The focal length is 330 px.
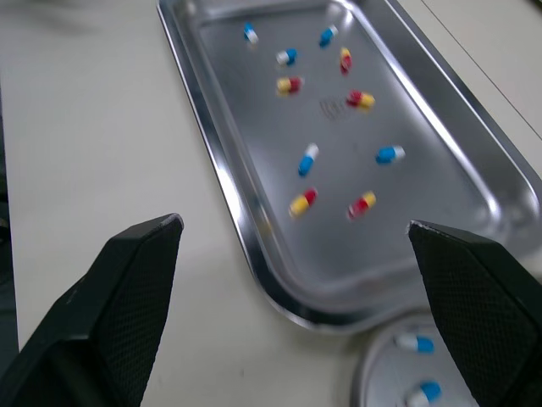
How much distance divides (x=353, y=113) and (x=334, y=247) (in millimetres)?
118

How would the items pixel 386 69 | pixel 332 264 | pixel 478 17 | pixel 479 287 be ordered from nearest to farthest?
pixel 479 287, pixel 332 264, pixel 386 69, pixel 478 17

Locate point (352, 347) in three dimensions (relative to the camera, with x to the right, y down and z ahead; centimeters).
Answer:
(4.5, 8.0, 18.4)

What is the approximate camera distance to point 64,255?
0.629 feet

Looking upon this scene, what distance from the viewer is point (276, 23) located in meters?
0.30

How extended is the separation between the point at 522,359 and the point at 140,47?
30.7 cm

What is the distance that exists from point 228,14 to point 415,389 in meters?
0.32

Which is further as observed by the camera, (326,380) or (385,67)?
(385,67)

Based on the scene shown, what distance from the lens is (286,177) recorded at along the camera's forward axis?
23.3 centimetres

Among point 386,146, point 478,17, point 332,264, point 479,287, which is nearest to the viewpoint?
point 479,287

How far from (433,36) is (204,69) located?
0.766ft

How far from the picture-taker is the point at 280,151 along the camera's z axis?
0.24 metres

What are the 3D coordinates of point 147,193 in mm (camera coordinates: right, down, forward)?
(-81, -7, 215)

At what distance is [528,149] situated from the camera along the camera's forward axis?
10.86 inches

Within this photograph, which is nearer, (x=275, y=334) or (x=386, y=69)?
(x=275, y=334)

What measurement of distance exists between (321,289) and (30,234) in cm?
17.6

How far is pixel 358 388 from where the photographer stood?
0.563 feet

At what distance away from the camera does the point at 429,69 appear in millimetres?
280

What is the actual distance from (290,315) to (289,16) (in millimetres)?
274

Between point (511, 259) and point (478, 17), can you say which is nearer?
point (511, 259)

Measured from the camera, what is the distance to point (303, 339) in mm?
184

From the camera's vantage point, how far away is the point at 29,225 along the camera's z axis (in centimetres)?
19.7

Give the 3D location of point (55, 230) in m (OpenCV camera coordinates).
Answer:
(-0.130, 0.016, 0.198)
